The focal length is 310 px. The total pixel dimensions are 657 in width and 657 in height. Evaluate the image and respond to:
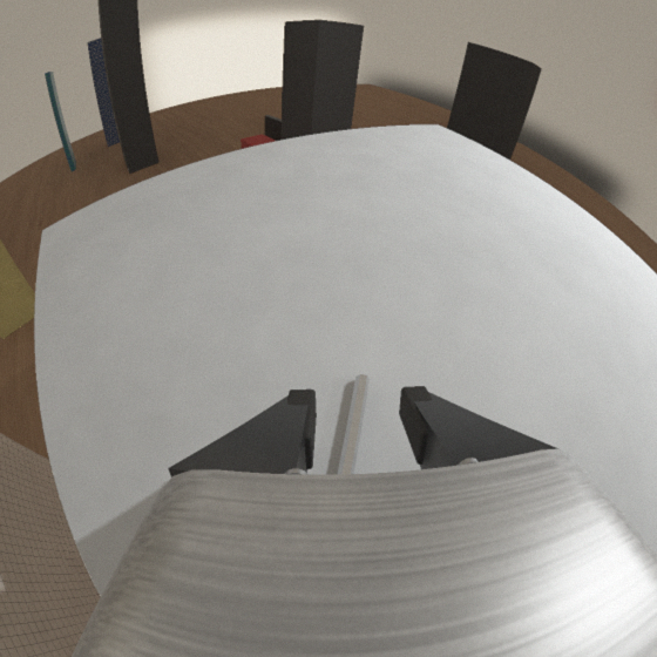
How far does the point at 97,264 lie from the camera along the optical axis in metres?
0.216

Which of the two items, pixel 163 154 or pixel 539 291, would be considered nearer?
pixel 539 291

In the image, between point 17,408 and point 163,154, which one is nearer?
point 17,408

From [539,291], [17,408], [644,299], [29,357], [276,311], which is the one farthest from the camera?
[29,357]

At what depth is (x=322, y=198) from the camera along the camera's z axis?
0.291 meters

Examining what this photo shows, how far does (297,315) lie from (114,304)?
0.139m

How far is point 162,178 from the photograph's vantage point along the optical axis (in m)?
0.313

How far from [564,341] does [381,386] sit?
0.555 ft

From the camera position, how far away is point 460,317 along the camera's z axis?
209 mm

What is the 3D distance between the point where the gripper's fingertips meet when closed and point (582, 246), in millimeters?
407

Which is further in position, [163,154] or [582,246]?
[163,154]

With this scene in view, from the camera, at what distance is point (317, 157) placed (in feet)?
1.177

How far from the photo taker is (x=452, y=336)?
19.8cm

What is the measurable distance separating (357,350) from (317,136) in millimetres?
386

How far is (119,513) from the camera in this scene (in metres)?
0.113

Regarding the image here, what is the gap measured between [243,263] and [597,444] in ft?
0.969

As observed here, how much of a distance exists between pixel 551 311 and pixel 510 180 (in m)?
0.308

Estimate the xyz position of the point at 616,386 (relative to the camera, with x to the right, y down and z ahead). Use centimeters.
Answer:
(24.5, 4.9, 18.0)

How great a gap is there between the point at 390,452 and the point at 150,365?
0.479 feet

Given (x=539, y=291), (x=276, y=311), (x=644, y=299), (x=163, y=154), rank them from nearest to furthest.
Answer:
(x=276, y=311) < (x=539, y=291) < (x=644, y=299) < (x=163, y=154)

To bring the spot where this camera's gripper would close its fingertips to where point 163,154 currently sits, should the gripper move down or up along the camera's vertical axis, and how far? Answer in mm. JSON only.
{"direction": "up", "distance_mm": 1338}

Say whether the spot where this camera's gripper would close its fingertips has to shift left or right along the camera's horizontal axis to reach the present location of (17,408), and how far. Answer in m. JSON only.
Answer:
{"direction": "left", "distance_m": 1.095}

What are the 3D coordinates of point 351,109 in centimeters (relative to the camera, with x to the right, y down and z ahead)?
(13.8, -131.8, 154.9)

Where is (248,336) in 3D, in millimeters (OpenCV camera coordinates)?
(-49, 5, 185)

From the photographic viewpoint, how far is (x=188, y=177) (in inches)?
12.32

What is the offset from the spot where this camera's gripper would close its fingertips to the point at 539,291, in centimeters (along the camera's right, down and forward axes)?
(18.1, -6.3, 12.1)

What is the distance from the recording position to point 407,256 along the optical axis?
0.245 meters
